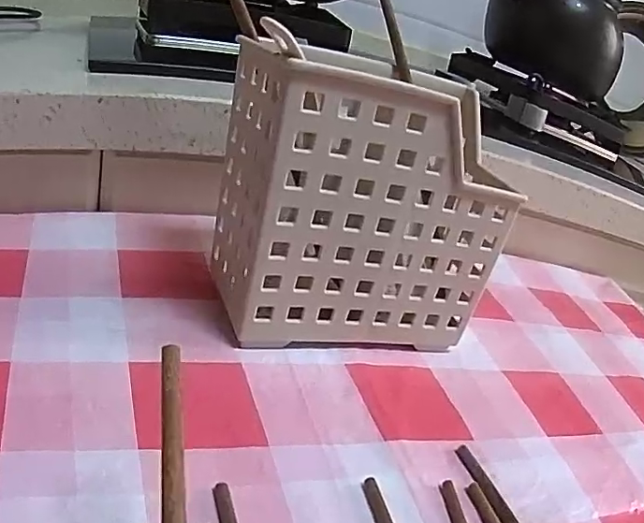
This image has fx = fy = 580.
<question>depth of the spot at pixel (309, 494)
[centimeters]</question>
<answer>21.9 centimeters.</answer>
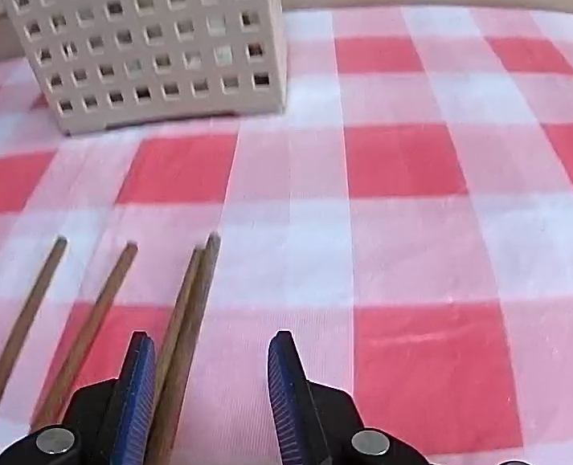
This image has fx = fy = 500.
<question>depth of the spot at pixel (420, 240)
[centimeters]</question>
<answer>19.9 centimeters.</answer>
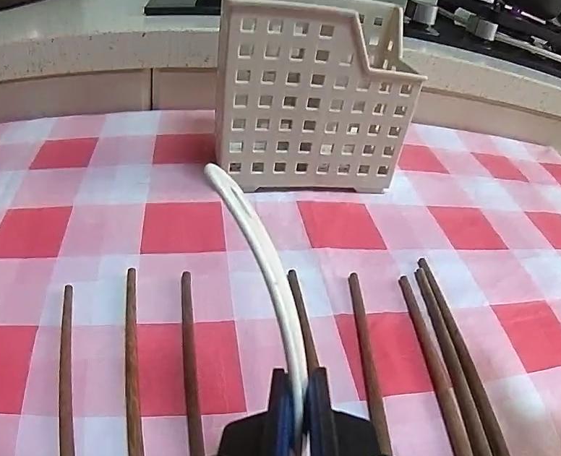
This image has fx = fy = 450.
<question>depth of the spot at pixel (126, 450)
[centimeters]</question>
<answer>17.2 centimeters.</answer>
